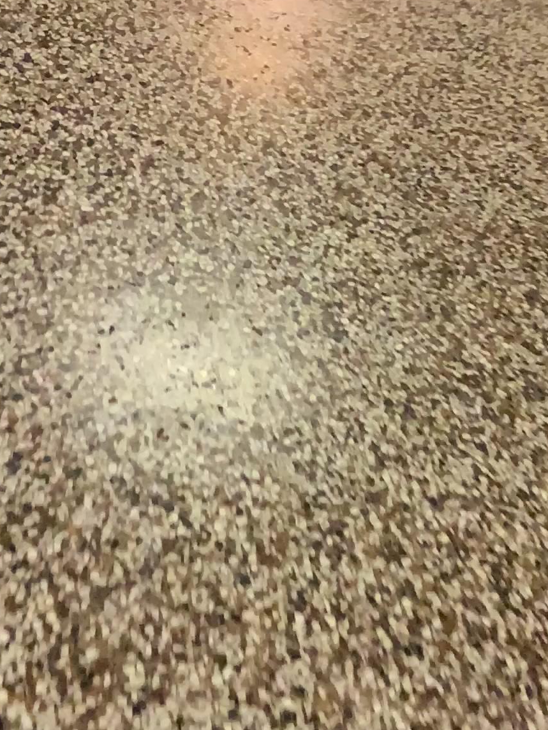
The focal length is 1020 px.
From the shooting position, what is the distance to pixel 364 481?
5.23 feet

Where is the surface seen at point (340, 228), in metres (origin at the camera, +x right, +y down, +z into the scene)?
(0.13, -0.27, 2.00)

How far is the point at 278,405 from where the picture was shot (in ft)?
5.41

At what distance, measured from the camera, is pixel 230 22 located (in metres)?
2.42

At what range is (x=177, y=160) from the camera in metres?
2.00

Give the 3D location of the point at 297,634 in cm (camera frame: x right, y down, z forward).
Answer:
(3, 36, 138)

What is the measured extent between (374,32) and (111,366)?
4.64ft

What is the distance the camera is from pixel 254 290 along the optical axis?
1.81 m

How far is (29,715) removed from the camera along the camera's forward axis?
121 centimetres

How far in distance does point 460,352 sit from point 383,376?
0.60 feet

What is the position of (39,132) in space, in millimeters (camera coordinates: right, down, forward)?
(-448, -444, 1933)

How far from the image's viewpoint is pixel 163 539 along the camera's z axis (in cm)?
143

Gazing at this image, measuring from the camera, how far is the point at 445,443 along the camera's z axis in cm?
169

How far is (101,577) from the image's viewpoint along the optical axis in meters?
1.36

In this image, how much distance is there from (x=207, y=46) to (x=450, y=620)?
57.2 inches

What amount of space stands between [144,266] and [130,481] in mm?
459
